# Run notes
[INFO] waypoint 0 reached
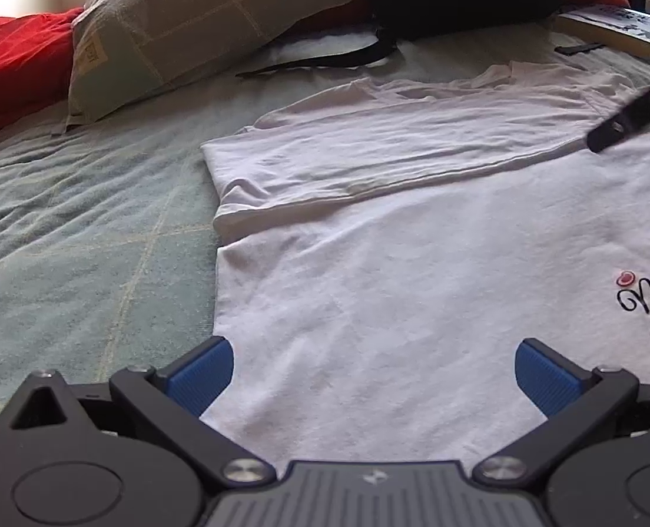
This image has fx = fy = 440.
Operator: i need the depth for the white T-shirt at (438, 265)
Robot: It's about 24.5 centimeters away.
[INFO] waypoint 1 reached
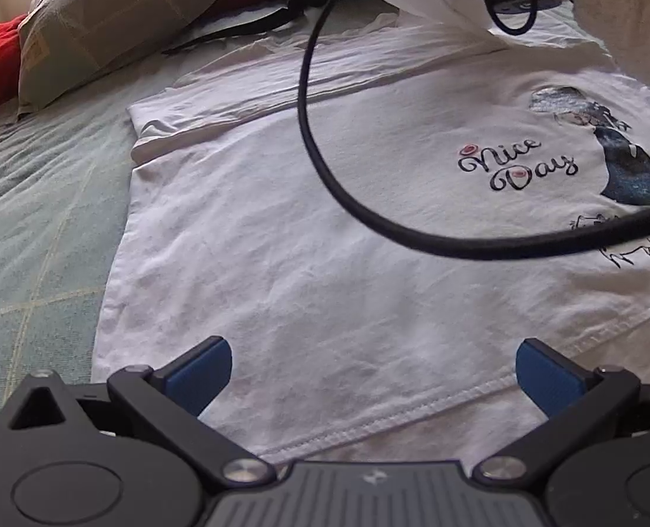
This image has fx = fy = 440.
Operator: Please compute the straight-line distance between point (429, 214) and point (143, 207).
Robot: I get 19.4 centimeters.
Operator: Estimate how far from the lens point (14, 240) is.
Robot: 30.3 centimeters or so.
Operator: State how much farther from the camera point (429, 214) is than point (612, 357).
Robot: 7.5 centimeters, approximately.
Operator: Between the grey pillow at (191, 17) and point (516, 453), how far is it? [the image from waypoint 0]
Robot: 64.8 centimeters
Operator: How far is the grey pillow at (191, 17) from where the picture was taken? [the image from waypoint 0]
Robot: I'd say 53.6 centimeters.
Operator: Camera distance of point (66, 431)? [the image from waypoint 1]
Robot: The camera is 6.6 centimeters from point (66, 431).
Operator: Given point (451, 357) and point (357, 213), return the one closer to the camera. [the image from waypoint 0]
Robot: Point (451, 357) is in front.
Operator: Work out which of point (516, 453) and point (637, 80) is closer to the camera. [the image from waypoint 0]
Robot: Point (516, 453), it seems.
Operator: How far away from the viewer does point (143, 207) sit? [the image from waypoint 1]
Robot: Depth: 29.1 centimeters.
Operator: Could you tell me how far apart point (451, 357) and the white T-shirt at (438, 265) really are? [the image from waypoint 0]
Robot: Roughly 6.2 centimeters.
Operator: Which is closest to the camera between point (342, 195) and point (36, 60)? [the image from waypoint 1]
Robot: Point (342, 195) is closer.
